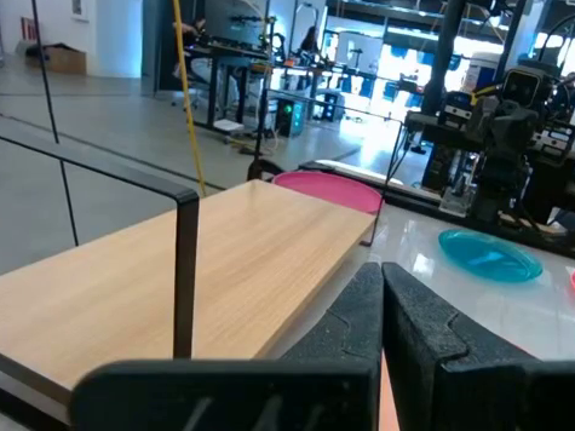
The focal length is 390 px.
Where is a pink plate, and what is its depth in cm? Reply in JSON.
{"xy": [337, 189], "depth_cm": 66.2}
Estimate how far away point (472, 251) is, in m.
0.615
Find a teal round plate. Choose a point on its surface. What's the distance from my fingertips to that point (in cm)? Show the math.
Where the fingertips would meet: pixel (381, 285), depth ≈ 11.0 cm
Teal round plate: pixel (484, 254), depth ≈ 60.9 cm
Ahead = object depth − fingertip depth = 60.9 − 11.0 = 49.9 cm
Right of the fingertips ≈ 20.8 cm
Down from the fingertips ≈ 4.0 cm
Straight-line distance = √(ahead² + right² + down²) = √(49.9² + 20.8² + 4.0²) = 54.2 cm
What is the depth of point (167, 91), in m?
5.291
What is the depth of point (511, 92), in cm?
57.9
